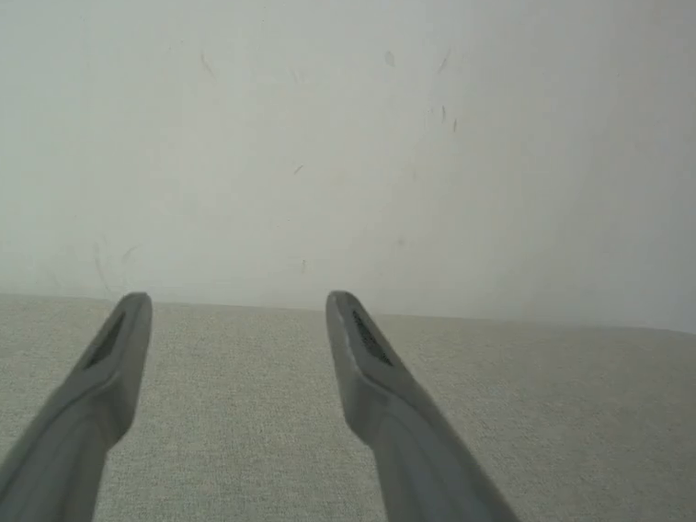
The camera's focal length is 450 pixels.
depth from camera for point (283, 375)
34 centimetres
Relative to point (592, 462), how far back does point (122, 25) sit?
9 centimetres
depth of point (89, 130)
46 centimetres
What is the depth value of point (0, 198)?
46 centimetres
